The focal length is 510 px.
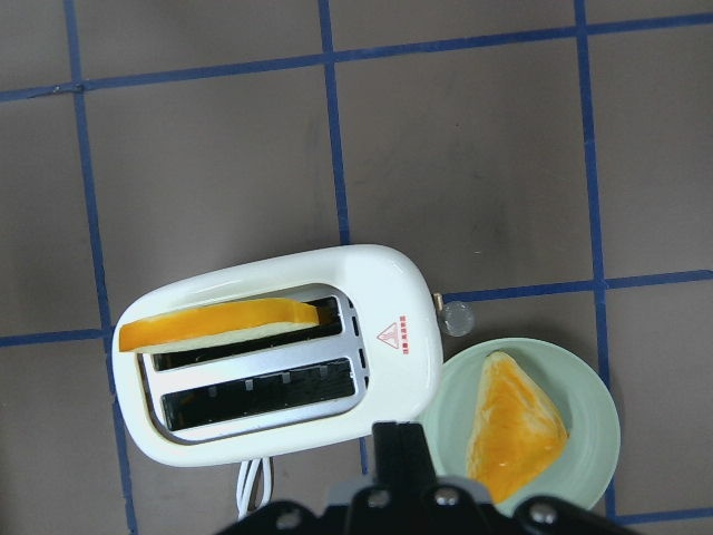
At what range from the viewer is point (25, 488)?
530mm

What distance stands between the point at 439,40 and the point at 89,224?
38.2cm

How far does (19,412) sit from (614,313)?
1.987ft

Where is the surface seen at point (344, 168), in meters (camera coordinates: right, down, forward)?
(-0.018, -0.092, 0.497)

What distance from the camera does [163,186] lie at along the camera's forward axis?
50.1 centimetres

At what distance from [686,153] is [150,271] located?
0.530 meters

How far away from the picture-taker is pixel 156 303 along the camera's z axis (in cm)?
34.7

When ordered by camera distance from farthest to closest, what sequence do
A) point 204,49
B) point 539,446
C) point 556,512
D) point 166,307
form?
point 204,49 > point 539,446 > point 166,307 > point 556,512

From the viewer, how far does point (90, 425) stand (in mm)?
523

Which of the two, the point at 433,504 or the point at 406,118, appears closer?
the point at 433,504

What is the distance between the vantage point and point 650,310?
50.0cm

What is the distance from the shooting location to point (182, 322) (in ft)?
0.887

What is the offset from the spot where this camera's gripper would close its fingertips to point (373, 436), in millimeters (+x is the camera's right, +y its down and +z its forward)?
(-8, -10, -9)

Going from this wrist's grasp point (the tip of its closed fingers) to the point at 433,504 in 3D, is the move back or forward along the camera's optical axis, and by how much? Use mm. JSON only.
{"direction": "back", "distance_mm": 50}

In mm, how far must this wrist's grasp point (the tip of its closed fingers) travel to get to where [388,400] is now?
184

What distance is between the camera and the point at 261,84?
49.2 cm

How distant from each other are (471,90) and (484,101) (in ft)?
0.052

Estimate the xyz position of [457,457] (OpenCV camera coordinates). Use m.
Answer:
(0.093, 0.192, 0.512)

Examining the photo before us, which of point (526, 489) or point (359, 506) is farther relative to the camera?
point (526, 489)

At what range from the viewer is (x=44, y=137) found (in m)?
0.500

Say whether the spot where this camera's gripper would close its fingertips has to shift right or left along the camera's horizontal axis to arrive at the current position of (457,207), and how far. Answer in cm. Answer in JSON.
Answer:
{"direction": "right", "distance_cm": 8.0}

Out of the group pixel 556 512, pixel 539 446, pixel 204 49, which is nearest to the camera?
pixel 556 512

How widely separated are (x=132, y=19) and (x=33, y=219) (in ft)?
0.710

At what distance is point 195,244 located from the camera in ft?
1.656

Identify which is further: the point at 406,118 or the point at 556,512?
the point at 406,118

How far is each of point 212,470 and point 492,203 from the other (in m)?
0.389

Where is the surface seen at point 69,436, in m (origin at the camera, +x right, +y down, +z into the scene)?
(-0.301, 0.176, 0.525)
